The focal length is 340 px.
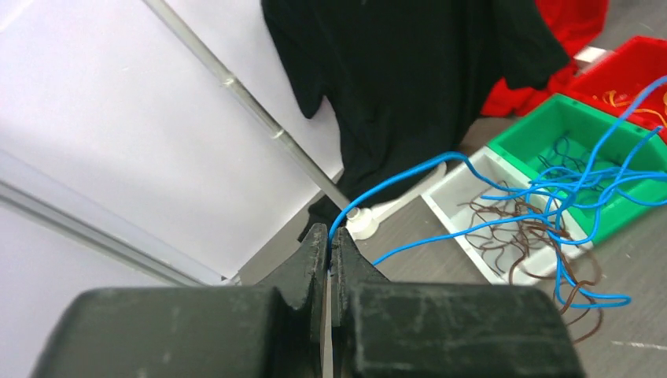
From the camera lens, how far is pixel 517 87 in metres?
0.430

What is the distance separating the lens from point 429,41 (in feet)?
1.484

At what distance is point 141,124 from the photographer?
0.626m

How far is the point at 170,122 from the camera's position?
642 millimetres

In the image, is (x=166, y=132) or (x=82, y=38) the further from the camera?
(x=166, y=132)

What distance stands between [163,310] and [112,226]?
2.541 feet

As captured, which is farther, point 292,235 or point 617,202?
point 292,235

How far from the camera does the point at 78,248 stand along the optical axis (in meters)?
0.606

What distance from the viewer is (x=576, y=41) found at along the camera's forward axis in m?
0.573

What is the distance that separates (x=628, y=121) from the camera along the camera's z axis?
0.403 meters

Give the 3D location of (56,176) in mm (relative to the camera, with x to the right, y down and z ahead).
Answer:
(-501, -26, 607)

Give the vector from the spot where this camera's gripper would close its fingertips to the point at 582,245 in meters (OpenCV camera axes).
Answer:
(0.291, 0.045, 0.239)

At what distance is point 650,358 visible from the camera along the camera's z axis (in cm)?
33.1

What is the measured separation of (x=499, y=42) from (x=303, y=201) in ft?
1.791

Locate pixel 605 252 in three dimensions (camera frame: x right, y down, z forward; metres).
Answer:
(0.326, 0.073, 0.402)

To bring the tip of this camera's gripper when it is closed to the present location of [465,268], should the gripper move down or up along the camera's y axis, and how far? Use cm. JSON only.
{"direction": "down", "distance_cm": 9.5}

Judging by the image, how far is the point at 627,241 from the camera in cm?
39.5

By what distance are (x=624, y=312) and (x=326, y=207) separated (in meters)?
0.474

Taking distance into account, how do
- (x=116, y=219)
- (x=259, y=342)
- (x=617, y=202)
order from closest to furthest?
(x=259, y=342) → (x=617, y=202) → (x=116, y=219)

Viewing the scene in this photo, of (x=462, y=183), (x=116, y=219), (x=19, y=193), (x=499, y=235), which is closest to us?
(x=499, y=235)

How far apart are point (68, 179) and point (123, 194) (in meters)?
0.092

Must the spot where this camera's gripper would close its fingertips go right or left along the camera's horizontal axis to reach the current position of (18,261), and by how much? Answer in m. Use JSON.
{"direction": "left", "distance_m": 0.460}

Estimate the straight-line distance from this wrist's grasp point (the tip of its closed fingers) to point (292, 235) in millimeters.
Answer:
645

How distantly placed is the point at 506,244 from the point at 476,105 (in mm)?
210

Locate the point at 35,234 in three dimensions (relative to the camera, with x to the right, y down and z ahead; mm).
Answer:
(-492, 71, 555)

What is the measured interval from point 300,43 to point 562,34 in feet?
1.515
